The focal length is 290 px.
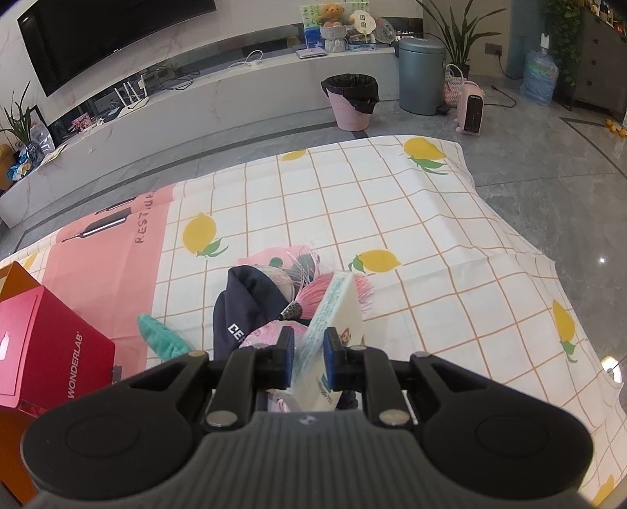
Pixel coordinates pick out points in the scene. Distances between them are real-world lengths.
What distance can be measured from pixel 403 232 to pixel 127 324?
322 millimetres

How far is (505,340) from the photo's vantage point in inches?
8.33

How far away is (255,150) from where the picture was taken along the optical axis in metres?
1.241

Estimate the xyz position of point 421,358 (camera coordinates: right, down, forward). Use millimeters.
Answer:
(36, 30, 85)

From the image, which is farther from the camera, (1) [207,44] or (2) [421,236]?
(1) [207,44]

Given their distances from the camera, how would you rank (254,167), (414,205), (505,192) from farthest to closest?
(505,192), (254,167), (414,205)

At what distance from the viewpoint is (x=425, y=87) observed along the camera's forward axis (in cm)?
117.3

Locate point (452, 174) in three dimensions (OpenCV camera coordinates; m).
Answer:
(0.199, -0.123, 0.358)

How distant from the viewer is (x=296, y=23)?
121.9 cm

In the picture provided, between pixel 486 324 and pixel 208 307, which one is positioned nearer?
pixel 486 324

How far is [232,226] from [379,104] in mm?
1409

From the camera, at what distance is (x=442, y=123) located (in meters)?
1.217

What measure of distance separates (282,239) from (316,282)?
0.332ft

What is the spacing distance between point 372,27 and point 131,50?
137.1 centimetres

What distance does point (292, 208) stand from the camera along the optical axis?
350mm

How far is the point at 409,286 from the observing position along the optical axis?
261 millimetres

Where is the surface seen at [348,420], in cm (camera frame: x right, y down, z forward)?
(0.8, 3.3, 5.5)

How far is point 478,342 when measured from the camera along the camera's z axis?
0.217 m

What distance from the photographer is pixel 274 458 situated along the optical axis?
46mm

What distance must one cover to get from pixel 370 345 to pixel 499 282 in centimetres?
14.2

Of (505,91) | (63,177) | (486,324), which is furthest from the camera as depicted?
(505,91)

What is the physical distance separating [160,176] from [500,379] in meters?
1.479

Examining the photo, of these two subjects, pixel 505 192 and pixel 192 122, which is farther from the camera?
pixel 192 122
